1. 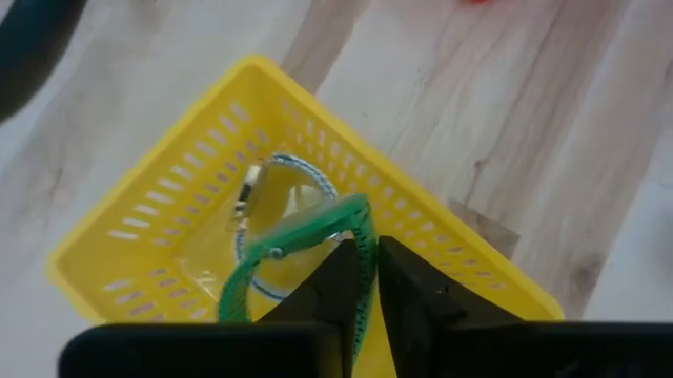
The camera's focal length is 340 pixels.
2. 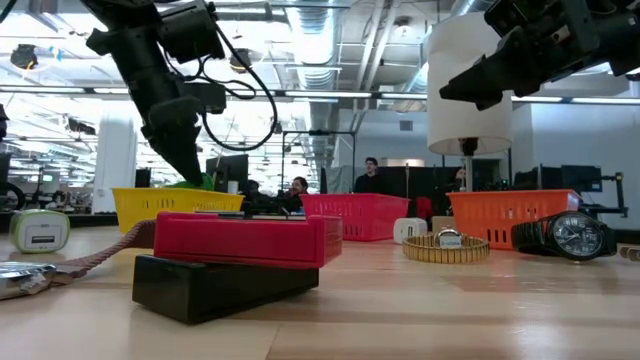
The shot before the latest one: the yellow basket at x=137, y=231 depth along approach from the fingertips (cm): 3
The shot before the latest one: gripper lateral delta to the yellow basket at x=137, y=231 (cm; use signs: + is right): -10
